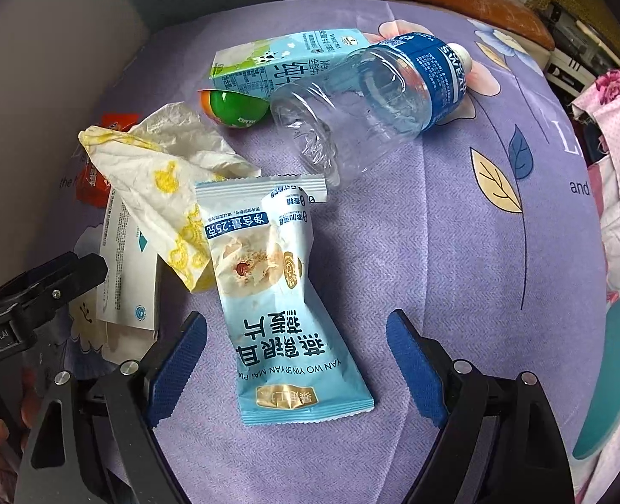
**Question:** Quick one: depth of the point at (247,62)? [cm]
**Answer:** Approx. 14.7 cm

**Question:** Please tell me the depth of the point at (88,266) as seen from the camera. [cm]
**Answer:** Approx. 10.9 cm

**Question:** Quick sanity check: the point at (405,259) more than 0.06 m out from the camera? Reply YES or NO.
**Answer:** YES

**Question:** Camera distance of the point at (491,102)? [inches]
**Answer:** Approx. 6.3 in

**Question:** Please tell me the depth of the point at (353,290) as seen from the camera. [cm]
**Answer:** Approx. 13.9 cm

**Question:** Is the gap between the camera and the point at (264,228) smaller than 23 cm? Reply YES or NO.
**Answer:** YES

